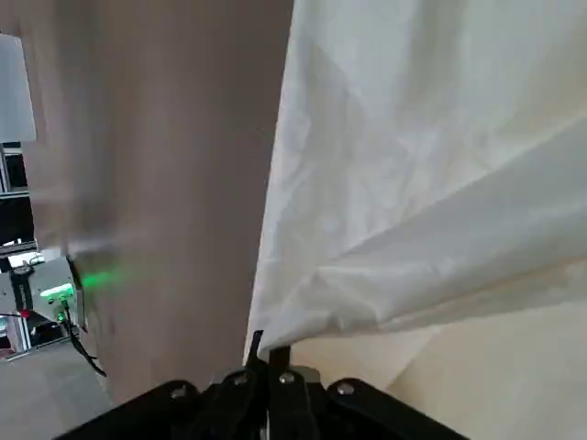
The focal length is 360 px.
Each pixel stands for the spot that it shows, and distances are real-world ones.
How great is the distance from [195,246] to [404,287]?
31.8 cm

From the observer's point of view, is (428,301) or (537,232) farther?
(428,301)

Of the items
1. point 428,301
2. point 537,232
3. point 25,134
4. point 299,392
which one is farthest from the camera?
point 25,134

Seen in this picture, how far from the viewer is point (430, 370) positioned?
227 mm

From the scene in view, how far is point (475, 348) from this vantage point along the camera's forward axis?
20.9 cm

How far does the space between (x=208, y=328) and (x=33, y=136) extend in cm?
106.7

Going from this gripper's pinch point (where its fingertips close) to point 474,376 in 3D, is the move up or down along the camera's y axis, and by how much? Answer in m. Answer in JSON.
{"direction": "down", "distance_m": 0.038}

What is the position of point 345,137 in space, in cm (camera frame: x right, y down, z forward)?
(3.4, -5.7, 23.8)

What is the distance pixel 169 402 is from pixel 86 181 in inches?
32.14

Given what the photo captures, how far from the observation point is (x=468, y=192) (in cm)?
19.8

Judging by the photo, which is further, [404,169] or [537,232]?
[404,169]

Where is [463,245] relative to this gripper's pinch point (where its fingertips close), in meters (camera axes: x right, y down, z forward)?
(0.100, -0.042, 0.036)

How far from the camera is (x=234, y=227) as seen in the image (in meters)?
0.38

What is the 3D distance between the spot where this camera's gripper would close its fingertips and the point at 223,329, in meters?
0.31

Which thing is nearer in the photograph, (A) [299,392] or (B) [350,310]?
(A) [299,392]

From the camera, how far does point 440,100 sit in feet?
0.66

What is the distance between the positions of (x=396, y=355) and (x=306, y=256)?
9.1 centimetres

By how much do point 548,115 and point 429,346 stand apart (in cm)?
14.8

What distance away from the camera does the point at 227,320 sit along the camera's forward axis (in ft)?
1.42

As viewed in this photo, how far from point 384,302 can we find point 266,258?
81mm

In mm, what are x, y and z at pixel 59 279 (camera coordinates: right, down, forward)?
(-676, 165, 1012)

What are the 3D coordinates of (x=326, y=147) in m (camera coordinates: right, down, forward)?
(0.022, -0.051, 0.244)

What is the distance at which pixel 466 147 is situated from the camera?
19.7 centimetres

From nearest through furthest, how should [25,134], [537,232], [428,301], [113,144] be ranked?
[537,232], [428,301], [113,144], [25,134]

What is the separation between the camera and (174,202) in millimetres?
479

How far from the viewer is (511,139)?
0.604 feet

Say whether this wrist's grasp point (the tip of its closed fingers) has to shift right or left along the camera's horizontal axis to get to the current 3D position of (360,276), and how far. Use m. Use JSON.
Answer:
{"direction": "right", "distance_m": 0.048}
